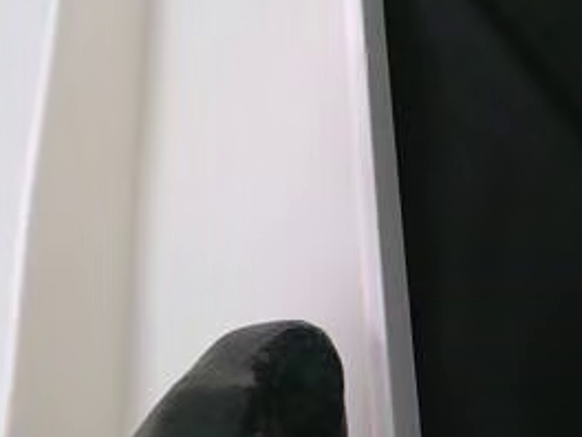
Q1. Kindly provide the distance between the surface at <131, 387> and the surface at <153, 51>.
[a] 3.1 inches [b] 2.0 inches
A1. a

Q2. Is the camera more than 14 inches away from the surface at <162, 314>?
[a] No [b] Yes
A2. a

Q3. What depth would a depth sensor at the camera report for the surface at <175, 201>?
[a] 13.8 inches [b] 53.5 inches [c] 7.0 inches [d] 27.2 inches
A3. c

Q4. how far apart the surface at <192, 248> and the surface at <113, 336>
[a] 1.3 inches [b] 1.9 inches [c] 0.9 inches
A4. c

